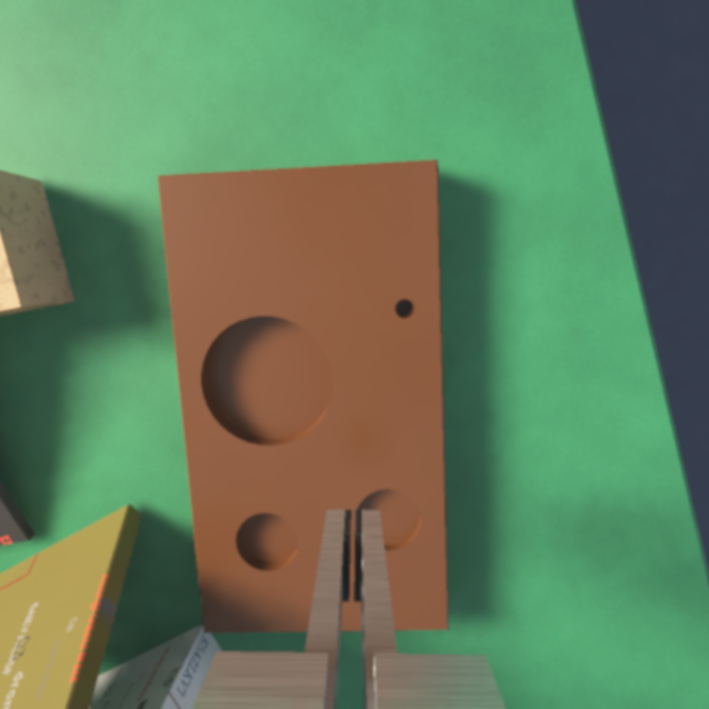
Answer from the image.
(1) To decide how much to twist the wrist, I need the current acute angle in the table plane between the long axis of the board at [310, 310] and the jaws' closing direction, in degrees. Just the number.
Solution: 86
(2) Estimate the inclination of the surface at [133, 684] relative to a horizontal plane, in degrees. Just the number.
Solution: 90
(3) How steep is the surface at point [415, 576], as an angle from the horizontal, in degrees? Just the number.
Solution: 0
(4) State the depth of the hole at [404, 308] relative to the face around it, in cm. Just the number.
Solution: 1.0
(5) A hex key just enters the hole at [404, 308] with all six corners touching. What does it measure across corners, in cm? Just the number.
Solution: 0.6
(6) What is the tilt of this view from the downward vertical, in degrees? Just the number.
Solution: 10
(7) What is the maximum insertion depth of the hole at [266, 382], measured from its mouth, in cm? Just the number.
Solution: 0.7
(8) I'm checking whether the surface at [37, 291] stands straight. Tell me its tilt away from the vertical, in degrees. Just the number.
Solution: 0
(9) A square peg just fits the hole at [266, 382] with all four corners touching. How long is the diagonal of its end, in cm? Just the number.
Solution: 4.0
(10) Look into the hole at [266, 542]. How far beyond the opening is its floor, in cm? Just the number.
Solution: 0.5
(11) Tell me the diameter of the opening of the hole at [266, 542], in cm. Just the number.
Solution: 2.0
